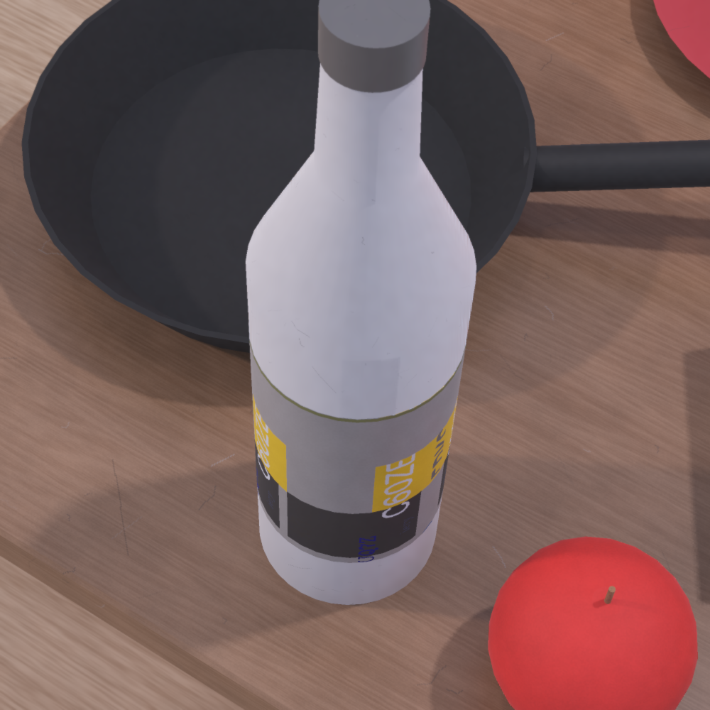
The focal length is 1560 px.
1. How far does the camera sit from the bottle at 358,322 (metres)? Round it. Just the number.
0.49
2. Of the spot at 539,584 and the pan at 233,123, which has the smaller depth?
spot at 539,584
3. Depth-wise, the spot at 281,148 or the spot at 341,399: which comes first?
spot at 341,399
4. Along the viewing direction, how far away is the spot at 691,339 (metres)? Round it. Just the number.
0.73
5. Need depth of the spot at 688,221 from the camera. [metres] Round it. Just the number.
0.77
6. At what distance from the camera does the spot at 383,179 appear (metres)? Round it. Just the number.
0.46
7. From the viewpoint of this shot, is the spot at 292,253 under 1.2 m away?
yes
8. How far off is the bottle at 358,322 from the pan at 233,123 (metres)? Round it. Just the number.
0.33
